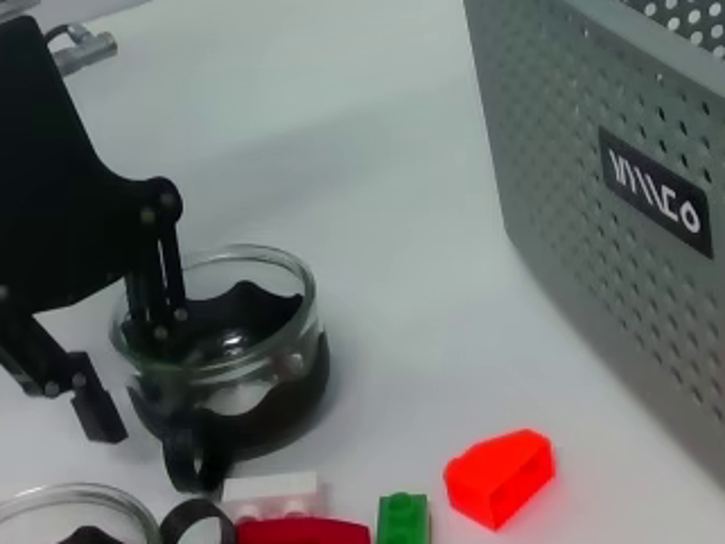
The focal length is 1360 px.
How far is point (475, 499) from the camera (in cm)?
44.7
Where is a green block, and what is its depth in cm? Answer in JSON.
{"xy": [403, 538], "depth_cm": 43.7}
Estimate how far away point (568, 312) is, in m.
0.517
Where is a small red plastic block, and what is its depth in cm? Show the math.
Location: (498, 475)
Edge pixels: (460, 511), (537, 434)
Span in the image = sqrt((537 - 460)^2 + (511 - 434)^2) = 109 px
Real span: about 3.6 cm
Depth = focal length * real span / span in the image = 1360 * 3.6 / 109 = 44.9 cm
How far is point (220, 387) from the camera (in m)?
0.476
